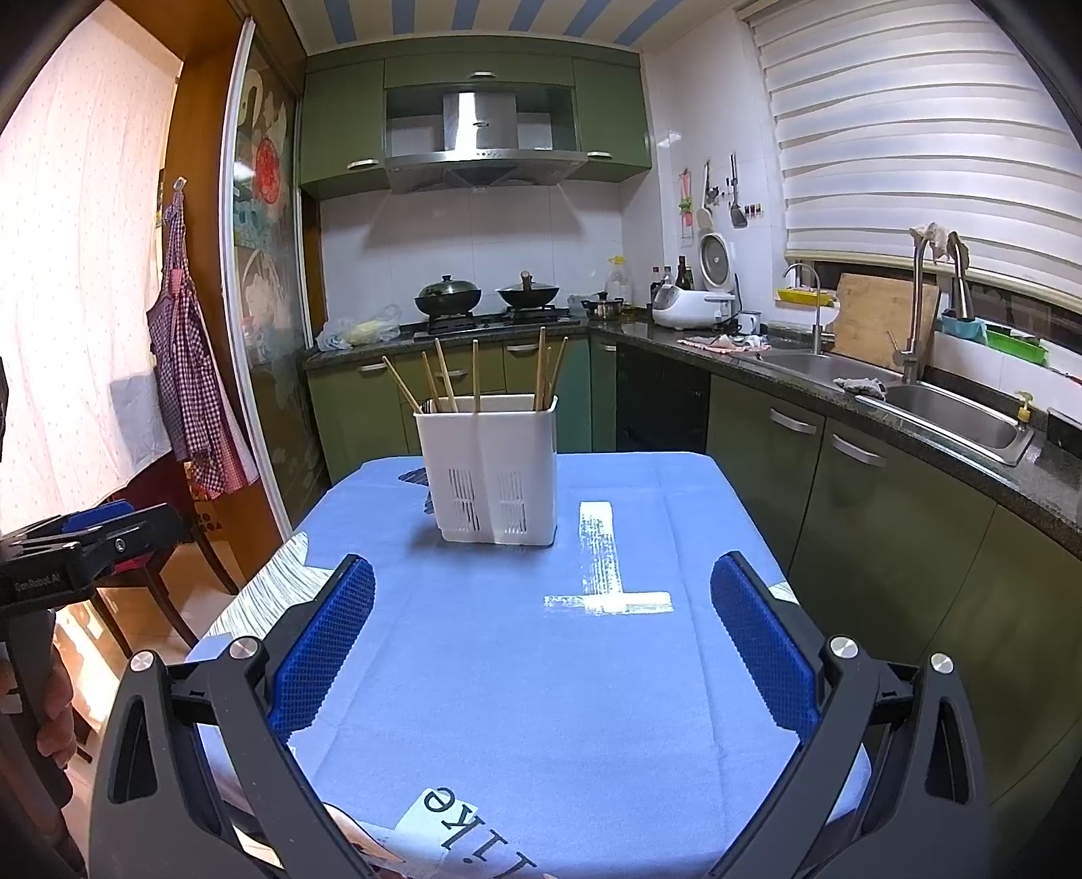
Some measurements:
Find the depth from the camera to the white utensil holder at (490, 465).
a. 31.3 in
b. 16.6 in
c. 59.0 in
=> b
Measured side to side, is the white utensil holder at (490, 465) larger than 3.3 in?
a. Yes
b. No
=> a
